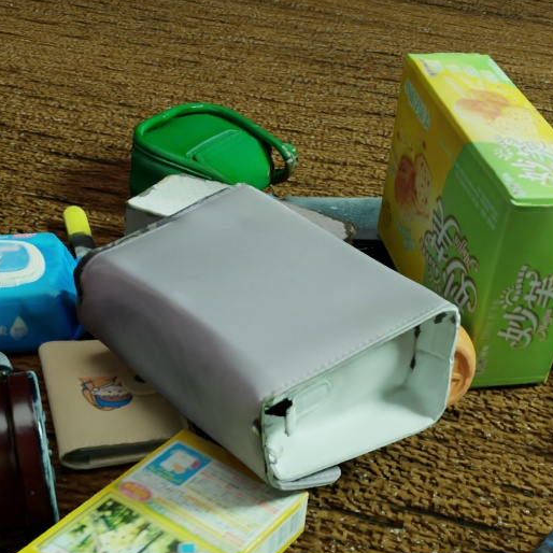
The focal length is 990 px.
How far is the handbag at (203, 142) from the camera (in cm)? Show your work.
Opposite edges: (131, 155), (295, 149)
True span ≈ 14.4 cm
Span in pixels = √((295 - 131)² + (155 - 149)²) = 164 px
Depth = focal length · true span / span in pixels = 990 · 14.4 / 164 = 86.9 cm
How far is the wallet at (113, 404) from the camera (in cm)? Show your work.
Opposite edges: (51, 420), (186, 421)
True span ≈ 8.3 cm
Span in pixels = √((186 - 51)² + (421 - 420)²) = 135 px
Depth = focal length · true span / span in pixels = 990 · 8.3 / 135 = 60.9 cm
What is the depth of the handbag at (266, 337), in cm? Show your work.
Opposite edges: (149, 225), (412, 435)
True span ≈ 19.9 cm
Span in pixels = √((412 - 149)² + (435 - 225)²) = 337 px
Depth = focal length · true span / span in pixels = 990 · 19.9 / 337 = 58.5 cm
